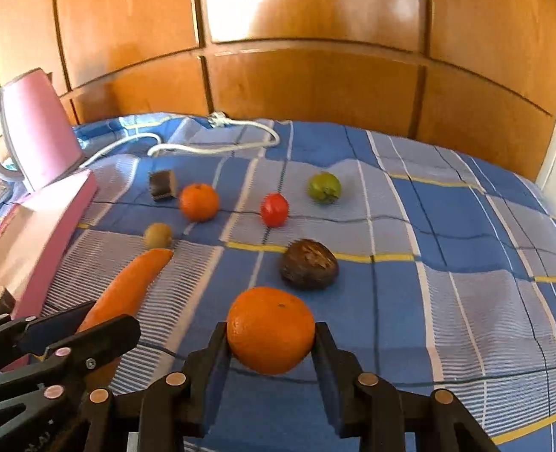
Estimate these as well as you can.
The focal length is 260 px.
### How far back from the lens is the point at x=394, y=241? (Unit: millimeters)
218 millimeters

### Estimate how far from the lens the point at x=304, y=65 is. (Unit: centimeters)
38.8 centimeters

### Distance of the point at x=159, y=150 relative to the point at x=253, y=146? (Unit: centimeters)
13.3 centimeters

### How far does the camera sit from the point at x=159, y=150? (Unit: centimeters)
33.5 centimeters

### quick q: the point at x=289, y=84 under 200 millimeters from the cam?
nope

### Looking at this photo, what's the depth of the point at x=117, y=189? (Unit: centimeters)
30.5 centimeters

